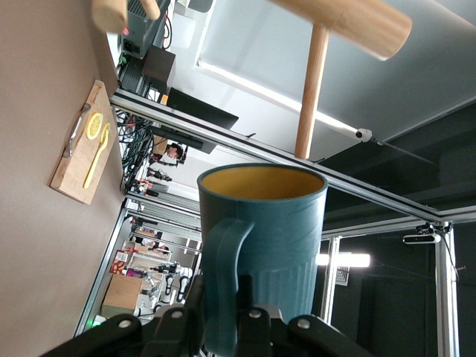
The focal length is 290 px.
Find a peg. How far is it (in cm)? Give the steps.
Pixel: (310, 89)
Edges: (302, 158), (321, 27)
Span in pixels = sqrt((321 - 302)**2 + (158 - 27)**2) = 132 px
Physical span ~ 7.8 cm
Distance = focal length * physical span / span in pixels = 290 * 7.8 / 132 = 17.1 cm
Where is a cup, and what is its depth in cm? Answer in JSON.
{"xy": [276, 237], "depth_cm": 14.3}
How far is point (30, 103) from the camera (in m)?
0.374
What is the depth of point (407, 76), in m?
2.786
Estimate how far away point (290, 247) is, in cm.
14.7
